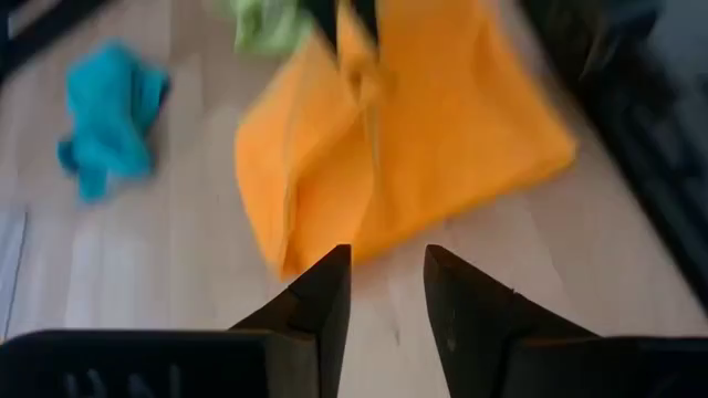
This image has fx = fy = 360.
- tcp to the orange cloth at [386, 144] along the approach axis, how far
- I'd say 15.0 centimetres.
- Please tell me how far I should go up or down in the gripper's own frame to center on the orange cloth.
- Offset is 0.9 centimetres up.
